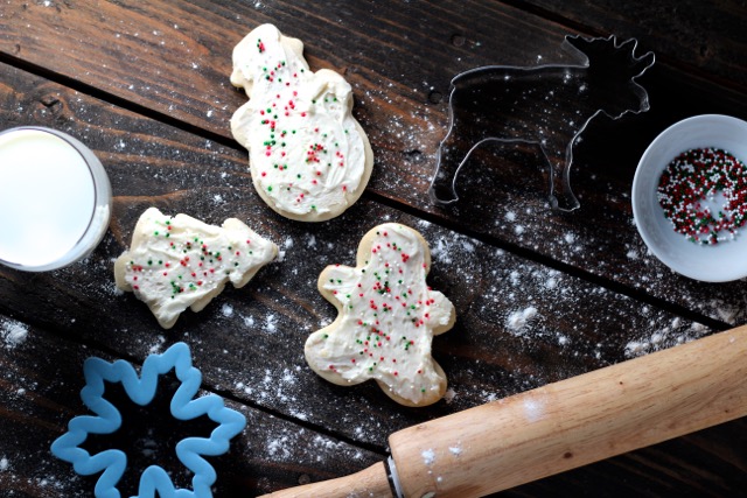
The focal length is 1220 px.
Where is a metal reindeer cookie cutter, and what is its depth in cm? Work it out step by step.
Location: (540, 109)
Opposite edges: (438, 155), (653, 60)
Span in pixels = sqrt((653 - 438)^2 + (155 - 60)^2) = 235 px
True span ≈ 10.8 cm
Distance from the camera = focal length * true span / span in pixels = 1220 * 10.8 / 235 = 56.1 cm
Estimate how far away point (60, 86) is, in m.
0.56
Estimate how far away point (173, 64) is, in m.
0.56
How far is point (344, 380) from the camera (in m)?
0.54
